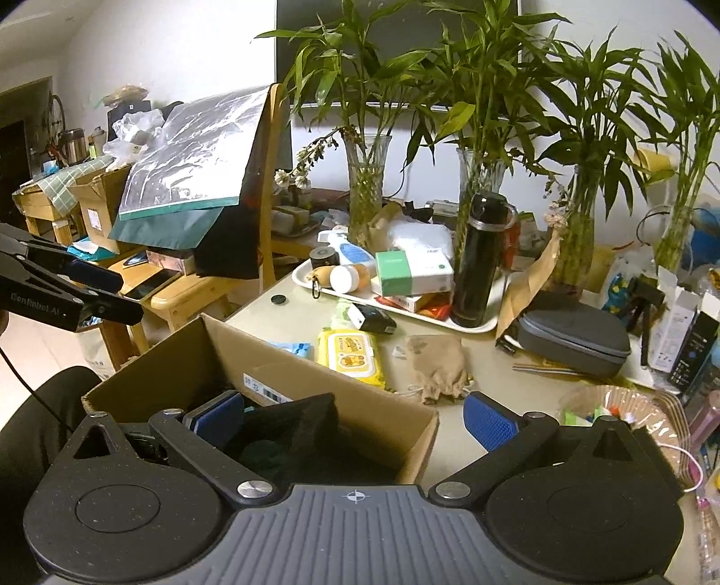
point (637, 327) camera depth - 0.54 m
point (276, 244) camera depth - 1.12 m
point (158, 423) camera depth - 0.08 m
